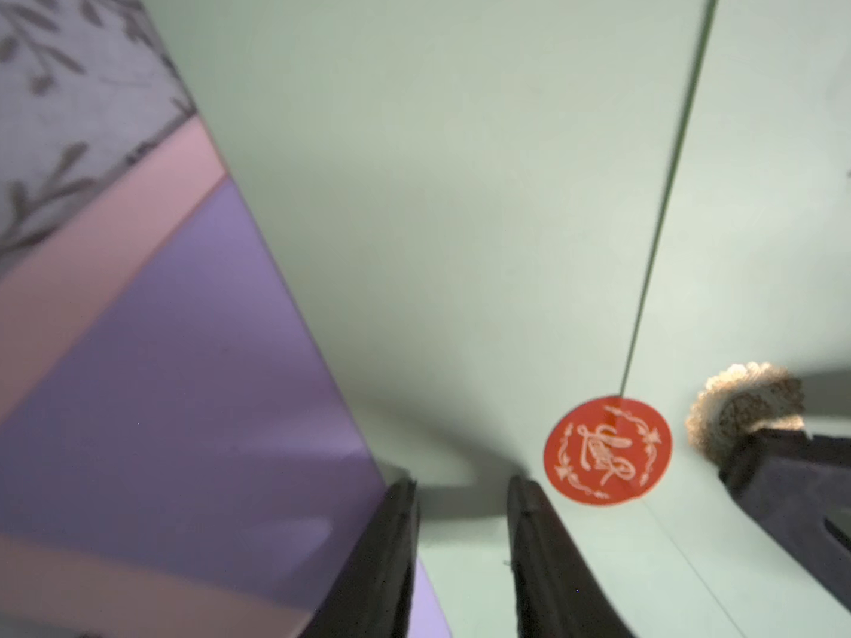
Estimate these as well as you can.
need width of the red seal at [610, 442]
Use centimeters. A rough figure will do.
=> ~3 centimeters
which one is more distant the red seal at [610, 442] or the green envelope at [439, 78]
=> the red seal
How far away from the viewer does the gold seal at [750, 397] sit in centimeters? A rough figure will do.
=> ~9 centimeters
